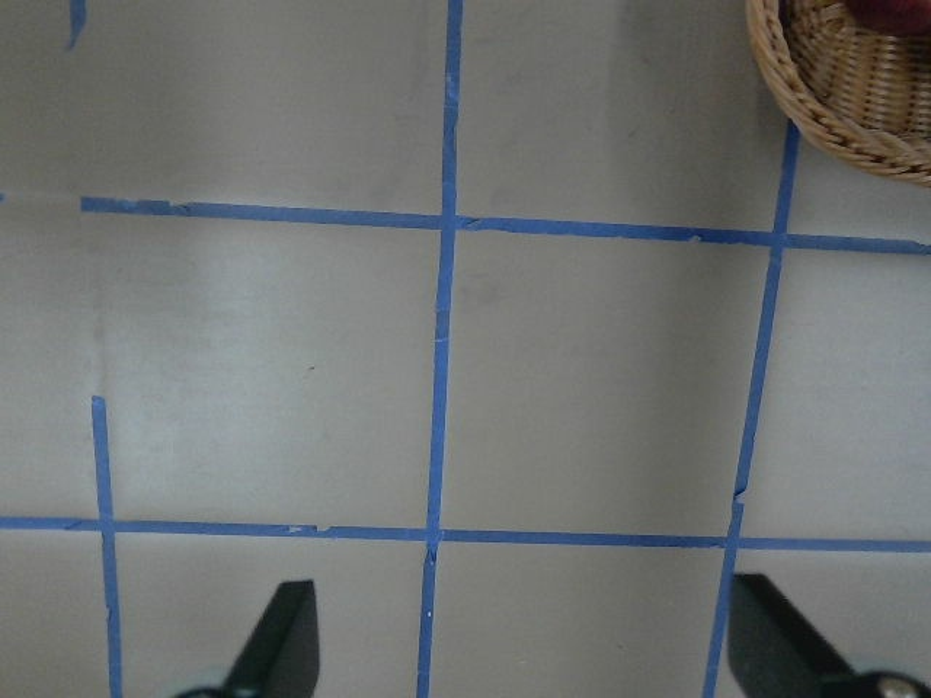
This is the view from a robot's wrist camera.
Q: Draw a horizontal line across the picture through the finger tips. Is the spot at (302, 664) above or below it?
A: below
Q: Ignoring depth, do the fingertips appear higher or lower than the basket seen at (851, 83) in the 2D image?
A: lower
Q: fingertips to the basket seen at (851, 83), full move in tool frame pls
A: right by 24.1 cm, then up by 20.5 cm, then forward by 31.4 cm
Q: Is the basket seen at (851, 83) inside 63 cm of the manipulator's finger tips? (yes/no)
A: yes
